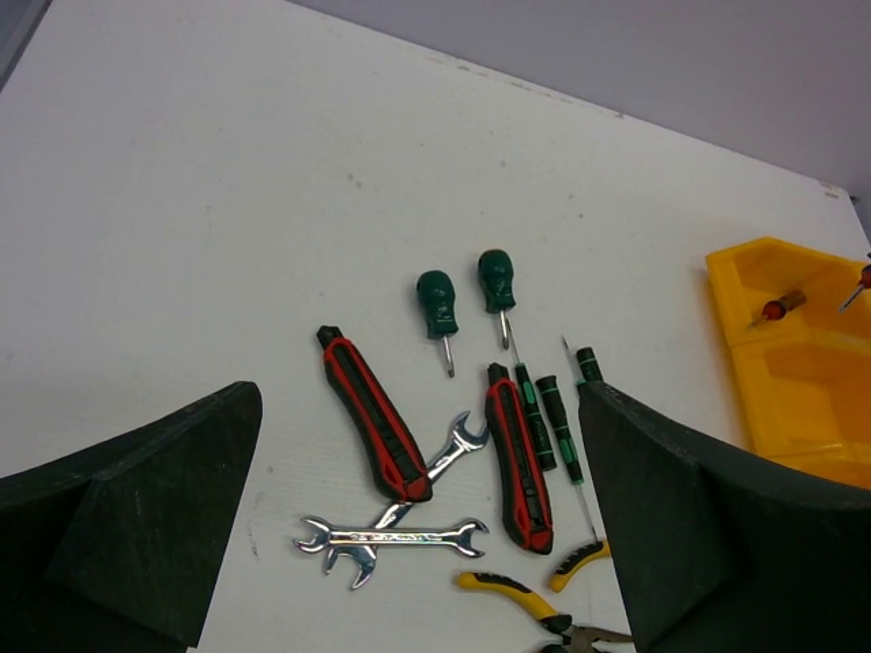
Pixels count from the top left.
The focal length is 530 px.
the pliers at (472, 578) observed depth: 0.39 m.
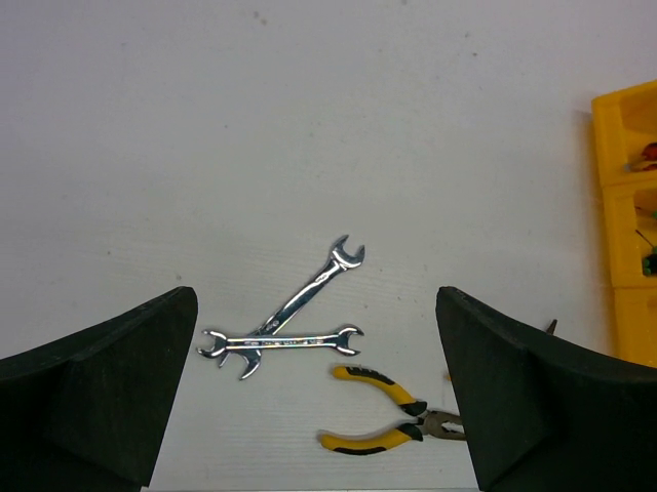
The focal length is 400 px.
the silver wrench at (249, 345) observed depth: 0.35 m.
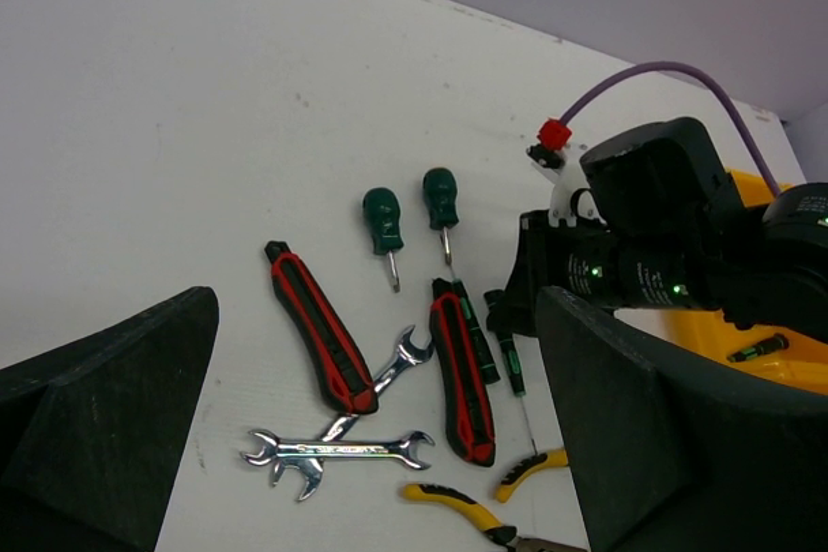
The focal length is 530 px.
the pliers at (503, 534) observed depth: 0.40 m.
